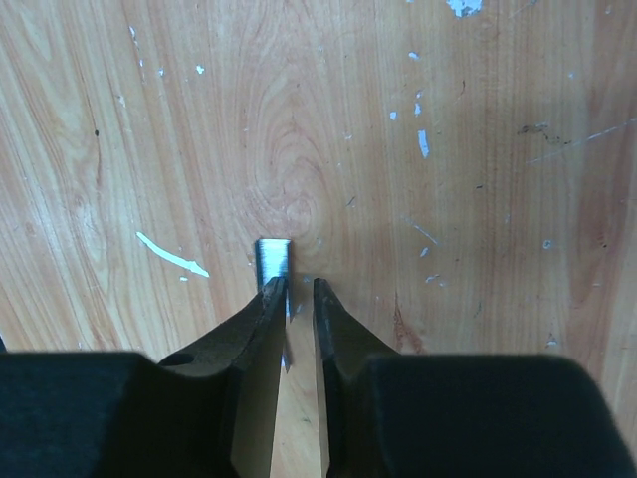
(1) Tell me: the point at x=17, y=330 or the point at x=342, y=116, which is nearer the camera?
Solution: the point at x=342, y=116
(2) From the camera, how far is the point at x=381, y=52?
Solution: 11.8 cm
(3) how far between the point at x=342, y=116 and the point at x=99, y=42
Solution: 8.9 cm
(4) The point at x=253, y=85 to the point at x=218, y=74, how far?
Solution: 1.3 cm
